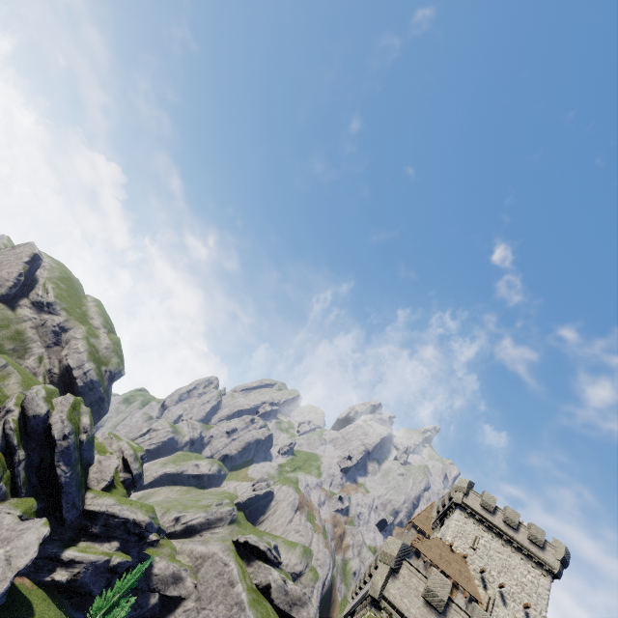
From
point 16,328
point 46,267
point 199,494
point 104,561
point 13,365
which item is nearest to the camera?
point 104,561

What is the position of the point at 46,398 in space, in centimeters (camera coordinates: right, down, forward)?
(-3704, 1262, 4366)

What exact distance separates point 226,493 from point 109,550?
39.2 metres

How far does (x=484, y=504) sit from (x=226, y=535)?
56.4 meters

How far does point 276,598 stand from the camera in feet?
176

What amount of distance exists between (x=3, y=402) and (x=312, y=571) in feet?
228

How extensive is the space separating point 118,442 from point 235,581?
31693mm

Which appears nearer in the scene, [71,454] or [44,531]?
[44,531]

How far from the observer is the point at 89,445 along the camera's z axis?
151ft

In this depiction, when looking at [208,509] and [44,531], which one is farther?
[208,509]

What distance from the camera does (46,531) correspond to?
120 feet

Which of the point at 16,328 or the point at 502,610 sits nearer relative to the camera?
the point at 502,610

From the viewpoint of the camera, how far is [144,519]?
46625 mm

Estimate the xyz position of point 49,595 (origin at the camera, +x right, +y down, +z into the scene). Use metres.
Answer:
(-33.14, 36.60, 39.50)

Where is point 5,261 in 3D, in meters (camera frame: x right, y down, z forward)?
(-63.76, -10.04, 64.88)

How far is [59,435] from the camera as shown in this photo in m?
41.8

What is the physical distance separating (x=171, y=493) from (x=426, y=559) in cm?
6904

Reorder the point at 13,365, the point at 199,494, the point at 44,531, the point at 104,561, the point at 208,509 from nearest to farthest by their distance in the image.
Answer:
the point at 44,531 < the point at 104,561 < the point at 13,365 < the point at 208,509 < the point at 199,494

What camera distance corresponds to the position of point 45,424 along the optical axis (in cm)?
4250

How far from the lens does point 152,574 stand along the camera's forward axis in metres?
49.2

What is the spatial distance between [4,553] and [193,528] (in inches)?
1465

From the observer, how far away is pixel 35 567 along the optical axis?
39750mm

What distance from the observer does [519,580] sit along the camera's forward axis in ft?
103
